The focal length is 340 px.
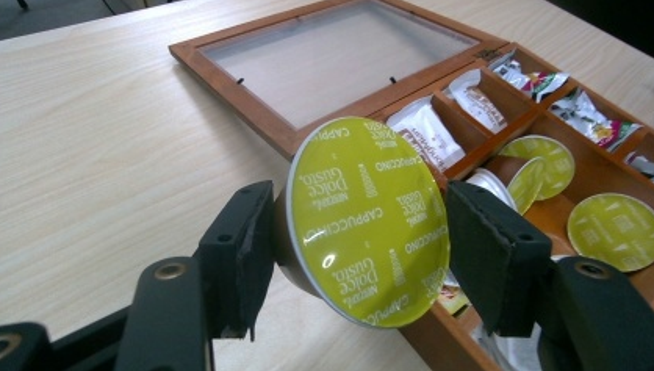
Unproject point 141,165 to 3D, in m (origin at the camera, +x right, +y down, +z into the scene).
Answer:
(-0.137, -0.015, 0.250)

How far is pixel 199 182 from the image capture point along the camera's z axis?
24.8 cm

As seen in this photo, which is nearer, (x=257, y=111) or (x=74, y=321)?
(x=74, y=321)

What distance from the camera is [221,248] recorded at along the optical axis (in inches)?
2.72

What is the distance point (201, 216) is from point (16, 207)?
4.58 inches

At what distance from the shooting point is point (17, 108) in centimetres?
26.4

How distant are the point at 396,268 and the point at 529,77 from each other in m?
0.298

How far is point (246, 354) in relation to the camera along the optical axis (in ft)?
0.621

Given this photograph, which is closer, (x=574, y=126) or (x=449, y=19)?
(x=574, y=126)

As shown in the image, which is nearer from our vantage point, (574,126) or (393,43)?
(574,126)

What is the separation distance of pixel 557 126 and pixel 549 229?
0.264ft

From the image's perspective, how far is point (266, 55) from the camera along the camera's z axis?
1.094ft

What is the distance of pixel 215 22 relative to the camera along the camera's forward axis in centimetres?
36.5

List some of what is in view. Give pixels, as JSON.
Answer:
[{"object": "coffee capsule", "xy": [366, 221]}]

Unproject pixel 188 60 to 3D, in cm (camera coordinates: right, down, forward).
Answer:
(-11.9, -10.8, 29.2)

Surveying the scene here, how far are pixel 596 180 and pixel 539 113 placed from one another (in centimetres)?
6.7

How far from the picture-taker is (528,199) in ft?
0.811

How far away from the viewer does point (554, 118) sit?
0.264m
